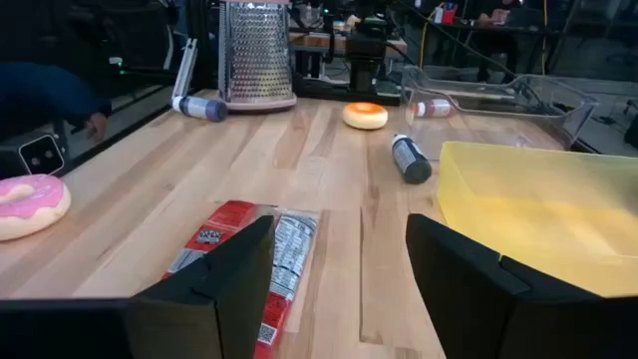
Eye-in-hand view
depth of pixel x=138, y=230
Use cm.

31.6

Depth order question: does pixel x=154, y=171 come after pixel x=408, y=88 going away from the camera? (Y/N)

N

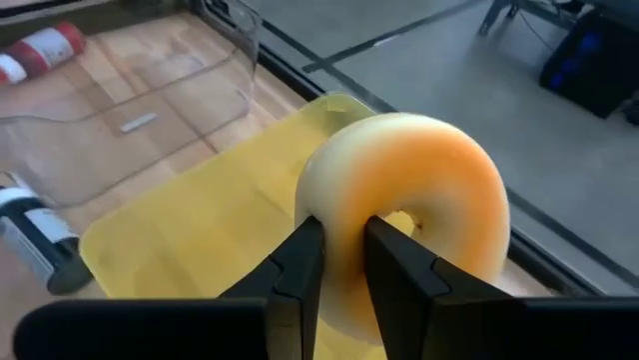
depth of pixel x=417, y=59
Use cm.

224.7

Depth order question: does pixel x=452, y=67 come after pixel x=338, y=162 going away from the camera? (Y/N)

Y

